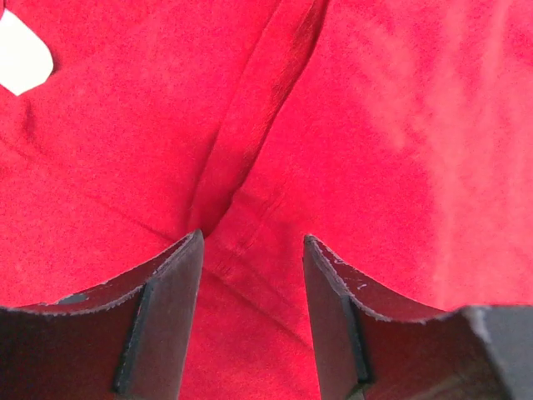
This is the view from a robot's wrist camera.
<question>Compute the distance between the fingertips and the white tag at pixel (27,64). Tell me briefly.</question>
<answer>approx 0.124 m</answer>
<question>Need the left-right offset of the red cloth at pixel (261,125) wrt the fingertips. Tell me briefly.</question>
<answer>Close to 0.003 m right.</answer>
